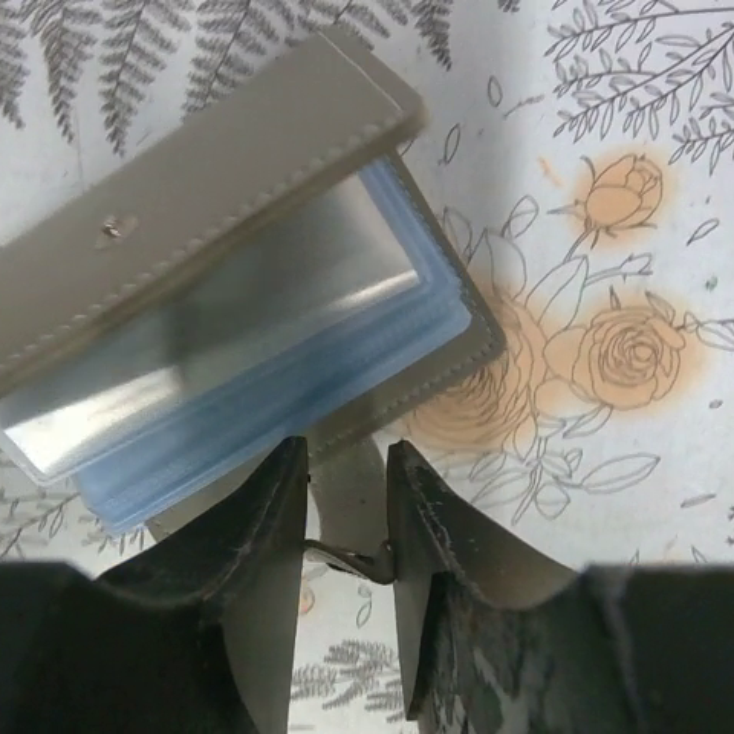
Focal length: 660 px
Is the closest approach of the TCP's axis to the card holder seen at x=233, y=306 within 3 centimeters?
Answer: No
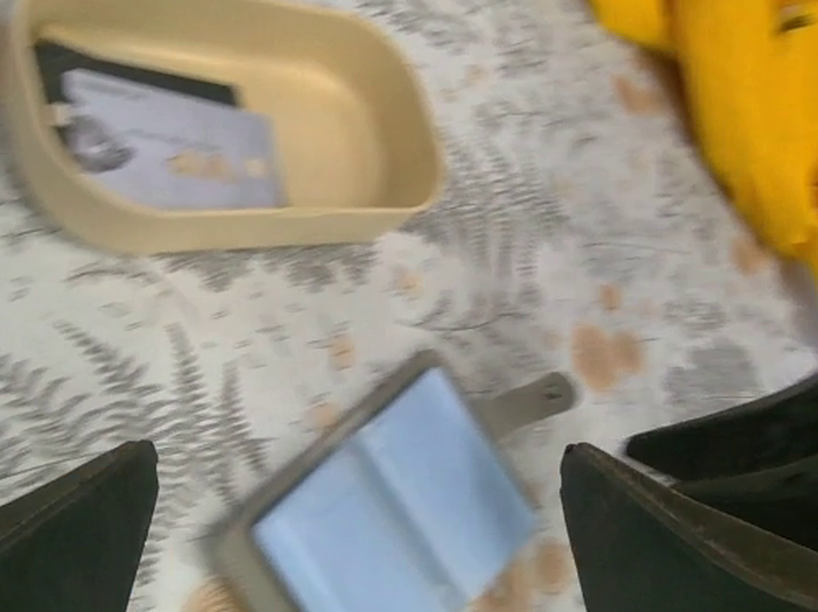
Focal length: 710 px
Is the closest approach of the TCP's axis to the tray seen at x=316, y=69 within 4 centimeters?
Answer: No
